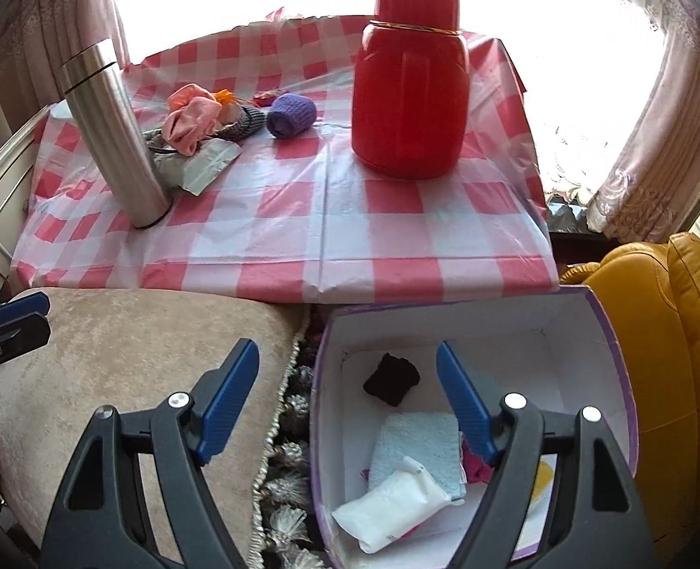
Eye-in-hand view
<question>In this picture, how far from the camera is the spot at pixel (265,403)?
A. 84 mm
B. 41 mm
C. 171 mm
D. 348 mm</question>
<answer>C.</answer>
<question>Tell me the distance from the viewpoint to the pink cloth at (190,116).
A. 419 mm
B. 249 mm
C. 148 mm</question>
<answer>B.</answer>
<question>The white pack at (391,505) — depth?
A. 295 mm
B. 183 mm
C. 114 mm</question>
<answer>B.</answer>
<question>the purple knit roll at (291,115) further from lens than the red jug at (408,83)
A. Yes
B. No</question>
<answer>A.</answer>
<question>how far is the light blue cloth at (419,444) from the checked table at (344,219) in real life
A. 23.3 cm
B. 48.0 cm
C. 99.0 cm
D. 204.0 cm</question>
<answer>A.</answer>
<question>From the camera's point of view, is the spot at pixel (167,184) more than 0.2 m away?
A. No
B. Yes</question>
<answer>B.</answer>
